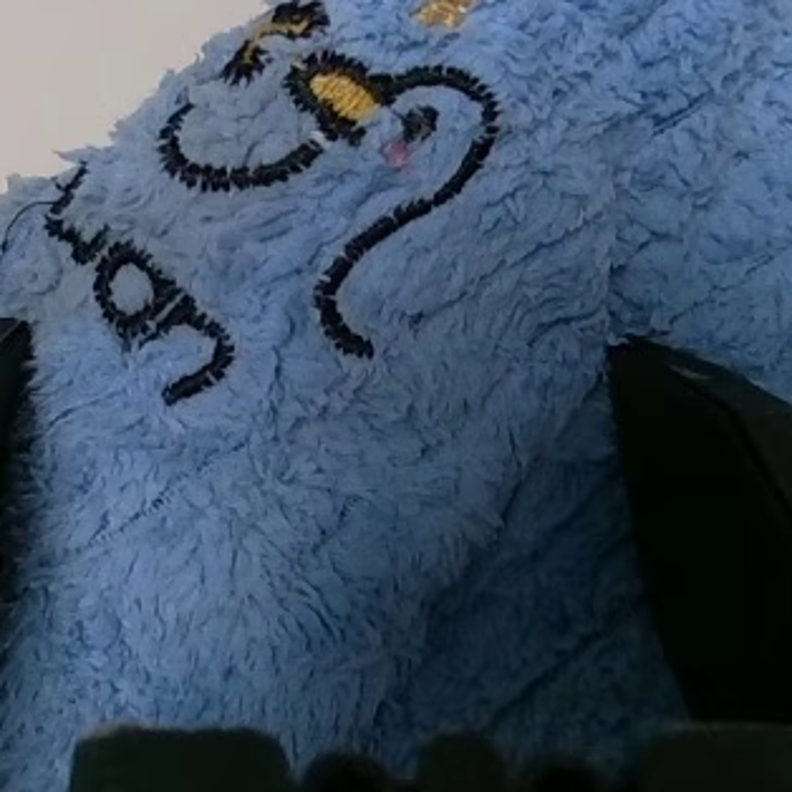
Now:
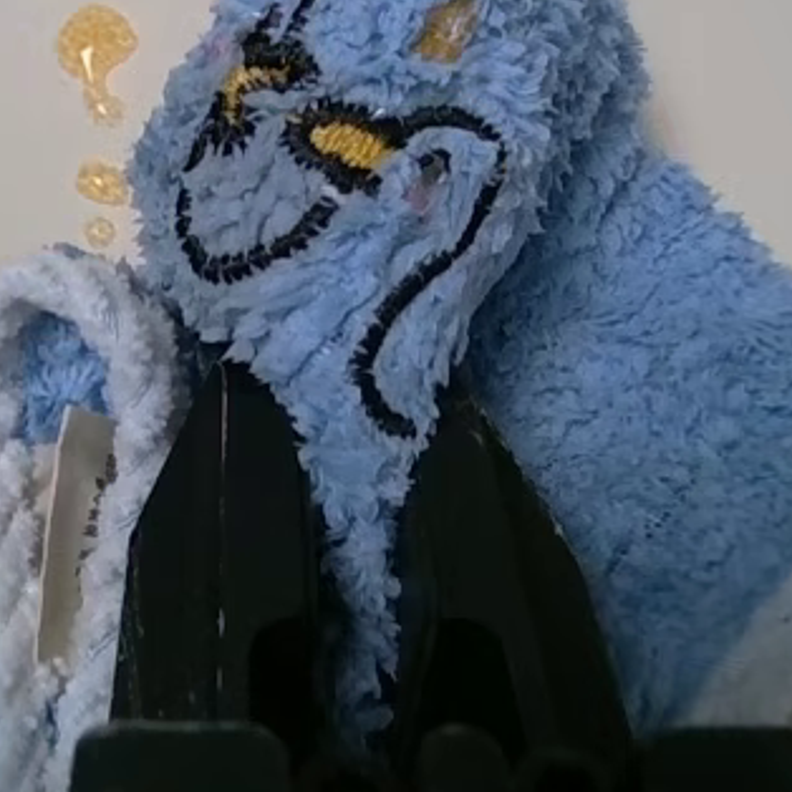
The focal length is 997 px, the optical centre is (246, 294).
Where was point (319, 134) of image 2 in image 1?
moved
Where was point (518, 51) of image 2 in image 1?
moved
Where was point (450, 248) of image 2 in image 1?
moved
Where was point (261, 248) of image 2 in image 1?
moved
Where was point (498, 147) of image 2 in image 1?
moved
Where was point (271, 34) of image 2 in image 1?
moved
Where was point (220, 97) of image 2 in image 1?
moved
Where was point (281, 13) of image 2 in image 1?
moved
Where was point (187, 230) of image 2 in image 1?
moved
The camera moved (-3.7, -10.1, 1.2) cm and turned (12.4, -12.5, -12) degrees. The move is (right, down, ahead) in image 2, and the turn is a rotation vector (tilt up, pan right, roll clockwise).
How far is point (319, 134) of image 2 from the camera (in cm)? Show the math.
In image 1: it moved, so can't triangulate
Depth by eye ≈ 10.0 cm
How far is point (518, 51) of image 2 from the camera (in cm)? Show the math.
In image 1: it moved, so can't triangulate
Depth by eye ≈ 10.1 cm
